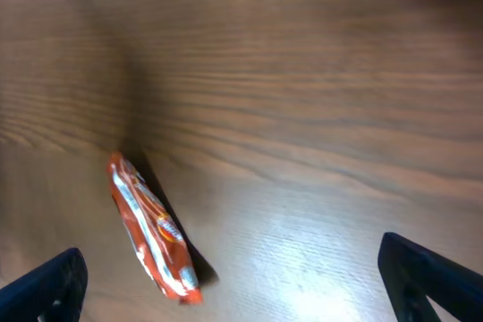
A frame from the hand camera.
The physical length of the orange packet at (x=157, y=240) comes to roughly 17.0 cm.
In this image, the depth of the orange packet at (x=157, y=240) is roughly 28.7 cm.
